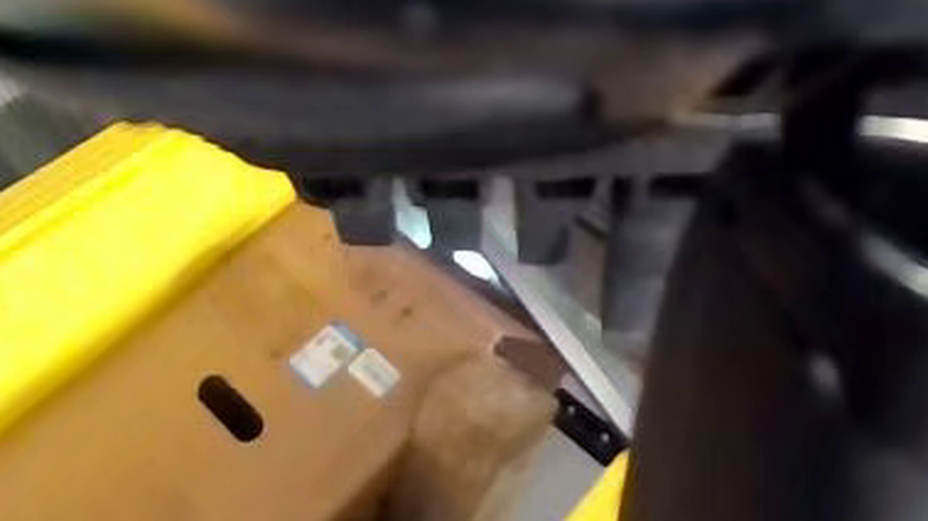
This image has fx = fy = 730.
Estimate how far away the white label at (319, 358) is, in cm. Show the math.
Actual size ~ 5.7 cm
Edges: (301, 377), (348, 330)
Size in pixels = sqrt((348 - 301)**2 + (377 - 330)**2) = 66 px
Distance from the camera = focal length * actual size / size in pixels = 730 * 5.7 / 66 = 63.0 cm
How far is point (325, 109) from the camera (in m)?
0.06
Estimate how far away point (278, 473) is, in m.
0.60
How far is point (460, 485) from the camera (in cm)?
61.0
